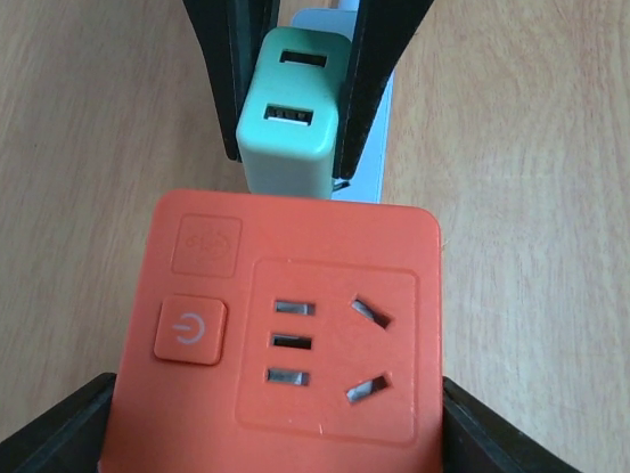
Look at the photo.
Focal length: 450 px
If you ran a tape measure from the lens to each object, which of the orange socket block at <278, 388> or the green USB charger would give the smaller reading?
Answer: the orange socket block
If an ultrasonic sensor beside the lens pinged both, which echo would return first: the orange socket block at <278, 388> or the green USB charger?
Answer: the orange socket block
